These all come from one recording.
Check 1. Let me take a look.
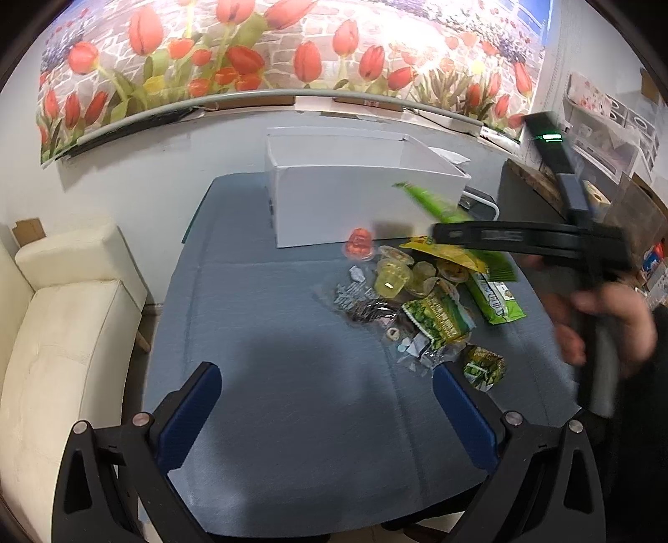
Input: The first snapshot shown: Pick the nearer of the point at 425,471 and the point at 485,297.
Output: The point at 425,471
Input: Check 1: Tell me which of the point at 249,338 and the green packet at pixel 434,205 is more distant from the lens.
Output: The point at 249,338
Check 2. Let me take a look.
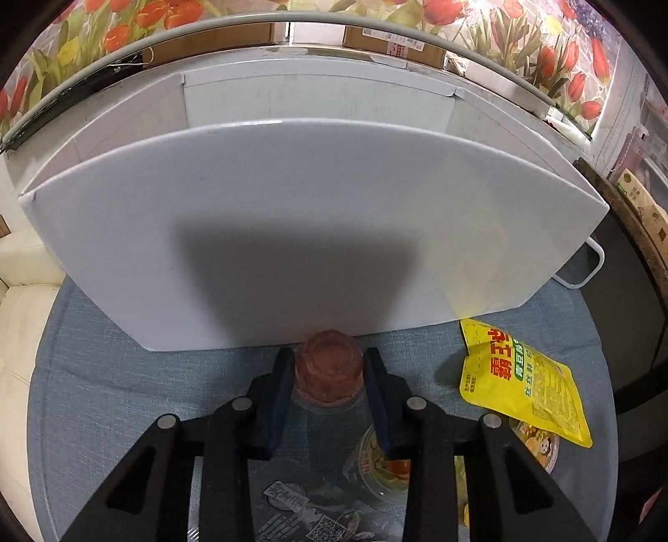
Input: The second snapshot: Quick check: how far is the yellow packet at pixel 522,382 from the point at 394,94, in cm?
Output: Around 26.4 centimeters
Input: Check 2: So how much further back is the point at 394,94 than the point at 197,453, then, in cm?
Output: Around 13.3 centimeters
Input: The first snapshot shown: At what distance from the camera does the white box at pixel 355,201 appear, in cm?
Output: Around 31.8 centimeters
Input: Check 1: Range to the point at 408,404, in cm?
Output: Around 22.1 centimeters
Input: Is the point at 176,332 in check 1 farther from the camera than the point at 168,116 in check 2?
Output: Yes
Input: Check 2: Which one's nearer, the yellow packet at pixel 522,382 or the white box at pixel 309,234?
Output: The white box
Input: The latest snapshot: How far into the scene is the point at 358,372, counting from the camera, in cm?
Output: Around 11.6 centimeters
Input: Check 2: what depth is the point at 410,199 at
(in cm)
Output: Around 6.6 centimeters
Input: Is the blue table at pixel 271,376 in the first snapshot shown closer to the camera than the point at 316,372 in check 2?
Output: No
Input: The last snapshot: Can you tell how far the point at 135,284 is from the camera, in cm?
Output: Around 7.4 centimeters
